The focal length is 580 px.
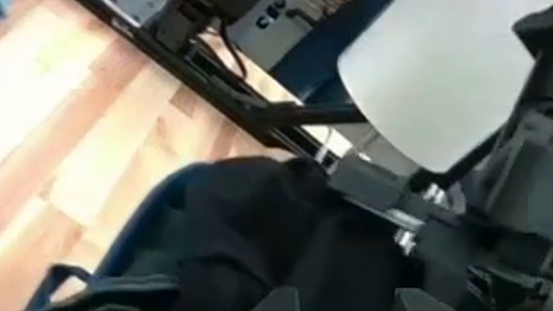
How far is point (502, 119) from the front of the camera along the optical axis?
0.50m

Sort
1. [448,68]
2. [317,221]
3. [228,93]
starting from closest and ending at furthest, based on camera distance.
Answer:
[317,221]
[448,68]
[228,93]

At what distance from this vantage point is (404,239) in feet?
0.84

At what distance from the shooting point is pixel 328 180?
0.27 metres

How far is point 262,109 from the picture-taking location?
0.74 metres

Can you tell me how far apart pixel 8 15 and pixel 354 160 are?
0.45 m

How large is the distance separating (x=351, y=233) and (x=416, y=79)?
0.30 metres

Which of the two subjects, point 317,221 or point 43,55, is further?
point 43,55

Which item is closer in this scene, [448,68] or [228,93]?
[448,68]

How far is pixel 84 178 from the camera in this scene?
49.9cm

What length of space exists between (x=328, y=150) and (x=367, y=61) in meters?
0.28

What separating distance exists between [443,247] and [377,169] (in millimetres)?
49

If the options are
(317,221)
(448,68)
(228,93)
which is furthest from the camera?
(228,93)

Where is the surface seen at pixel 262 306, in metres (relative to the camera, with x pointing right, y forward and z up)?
(-0.002, 0.091, -0.025)

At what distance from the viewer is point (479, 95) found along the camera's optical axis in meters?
0.50

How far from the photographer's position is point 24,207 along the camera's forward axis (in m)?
0.43

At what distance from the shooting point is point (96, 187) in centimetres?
50.2

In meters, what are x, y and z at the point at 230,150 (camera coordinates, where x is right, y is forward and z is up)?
(-0.055, 0.693, 0.005)

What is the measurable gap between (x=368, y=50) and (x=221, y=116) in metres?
0.25

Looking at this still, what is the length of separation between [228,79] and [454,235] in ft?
1.73

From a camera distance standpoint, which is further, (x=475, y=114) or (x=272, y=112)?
(x=272, y=112)

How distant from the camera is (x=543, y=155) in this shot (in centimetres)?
21.9

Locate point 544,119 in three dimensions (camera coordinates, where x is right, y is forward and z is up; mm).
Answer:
(120, 257, 16)
